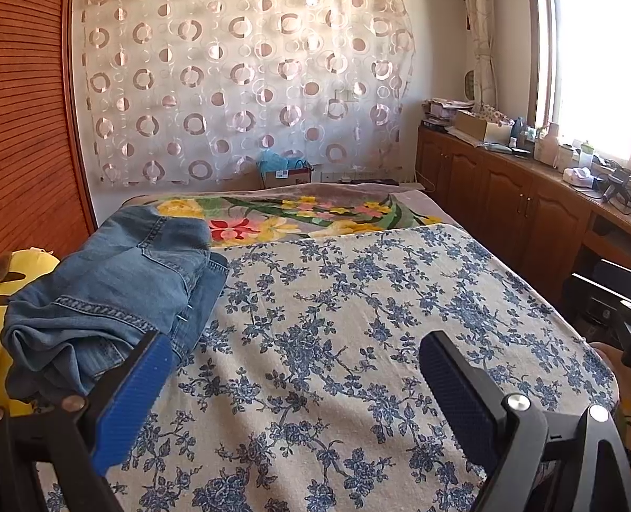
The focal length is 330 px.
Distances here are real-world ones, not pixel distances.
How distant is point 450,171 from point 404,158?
1.386ft

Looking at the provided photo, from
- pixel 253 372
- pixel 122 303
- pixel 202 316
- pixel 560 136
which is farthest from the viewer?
pixel 560 136

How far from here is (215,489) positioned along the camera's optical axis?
19.1cm

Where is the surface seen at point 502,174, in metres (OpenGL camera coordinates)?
(0.988, 0.417, -1.466)

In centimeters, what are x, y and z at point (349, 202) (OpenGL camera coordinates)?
(14.9, 23.3, -140.9)

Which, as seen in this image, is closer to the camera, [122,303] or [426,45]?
[122,303]

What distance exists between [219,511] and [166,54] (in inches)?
85.16

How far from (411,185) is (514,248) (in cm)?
101.2

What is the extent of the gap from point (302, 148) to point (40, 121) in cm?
162.7

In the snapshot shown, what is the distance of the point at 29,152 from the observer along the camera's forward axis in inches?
26.29

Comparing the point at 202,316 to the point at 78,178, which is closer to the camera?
the point at 202,316

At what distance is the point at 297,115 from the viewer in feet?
6.505

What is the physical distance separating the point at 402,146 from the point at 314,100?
0.719 metres

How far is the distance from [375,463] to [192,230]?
1.064 feet

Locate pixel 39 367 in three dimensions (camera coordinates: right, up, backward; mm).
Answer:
(-229, -98, -188)

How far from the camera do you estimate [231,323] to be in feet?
1.170

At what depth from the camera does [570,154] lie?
3.956 ft

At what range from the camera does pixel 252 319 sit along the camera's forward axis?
0.365 metres

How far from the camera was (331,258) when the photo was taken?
0.487 meters

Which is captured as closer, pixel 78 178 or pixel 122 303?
pixel 122 303

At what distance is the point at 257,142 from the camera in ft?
6.581

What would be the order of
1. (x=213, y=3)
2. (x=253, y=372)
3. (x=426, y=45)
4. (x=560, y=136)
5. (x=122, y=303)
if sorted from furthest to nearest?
(x=426, y=45)
(x=213, y=3)
(x=560, y=136)
(x=253, y=372)
(x=122, y=303)

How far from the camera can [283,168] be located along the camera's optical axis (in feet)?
6.517
